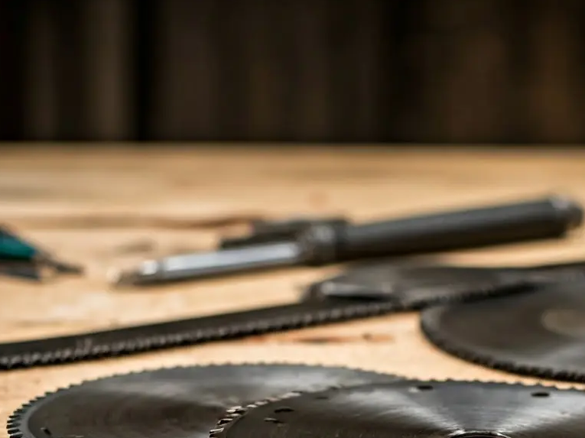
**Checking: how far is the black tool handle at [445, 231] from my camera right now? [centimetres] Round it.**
I'd say 118 cm.

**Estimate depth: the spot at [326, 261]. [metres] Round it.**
Approximately 1.14 m.

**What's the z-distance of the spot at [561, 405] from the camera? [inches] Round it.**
Estimated at 29 in.

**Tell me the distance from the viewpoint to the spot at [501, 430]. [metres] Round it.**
It's roughly 0.72 m from the lens.

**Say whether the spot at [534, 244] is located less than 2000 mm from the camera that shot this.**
Yep

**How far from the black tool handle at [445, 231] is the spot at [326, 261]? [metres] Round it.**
Approximately 0.08 m.

